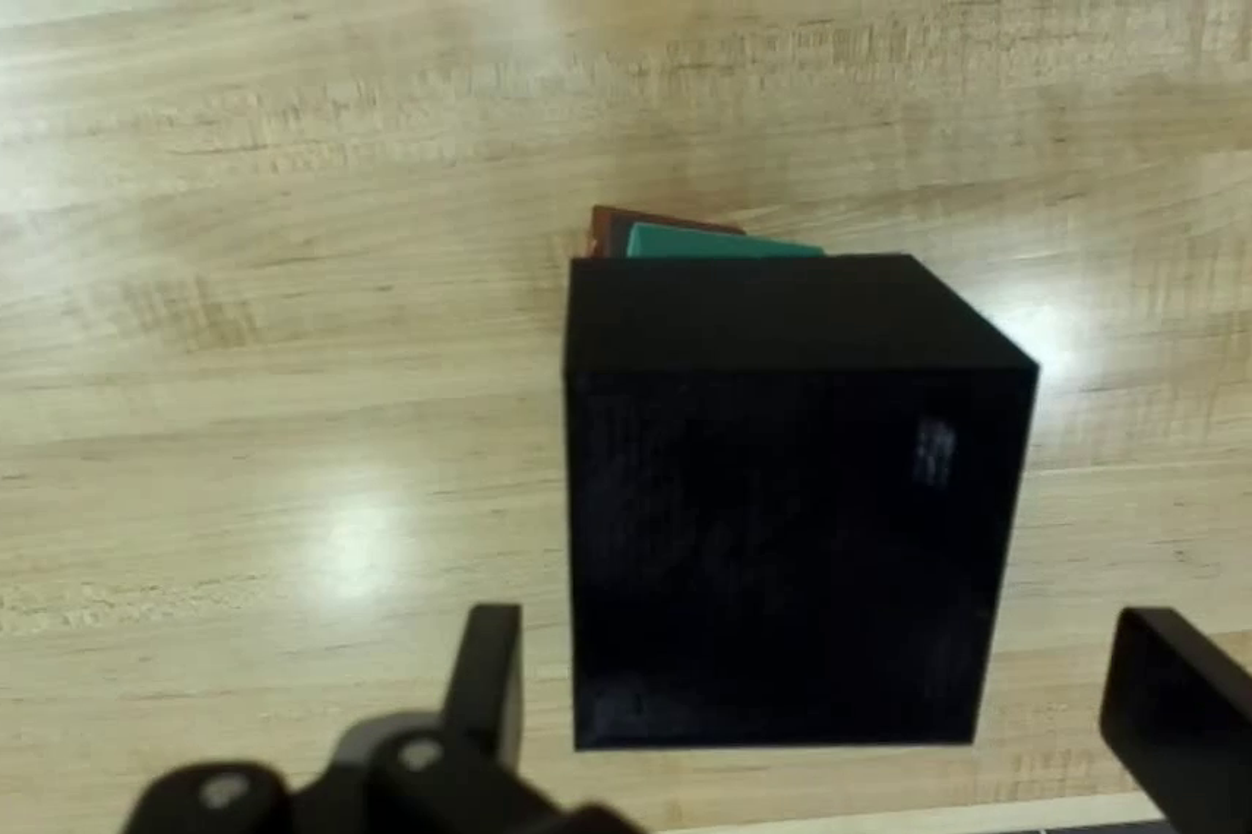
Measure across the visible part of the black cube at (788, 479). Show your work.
True size ≈ 6.2 cm
Edges: (566, 479), (1020, 479)
Size in the image = 1020 - 566 = 454 px
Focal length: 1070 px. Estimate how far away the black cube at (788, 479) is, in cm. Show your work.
Distance from the camera = focal length × true size / size in the image = 1070 × 6.2 / 454 = 14.6 cm
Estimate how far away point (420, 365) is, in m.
0.37
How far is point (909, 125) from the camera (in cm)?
32.9
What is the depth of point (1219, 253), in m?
0.35
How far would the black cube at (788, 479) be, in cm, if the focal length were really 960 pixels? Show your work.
Distance from the camera = focal length × true size / size in the image = 960 × 6.2 / 454 = 13.1 cm
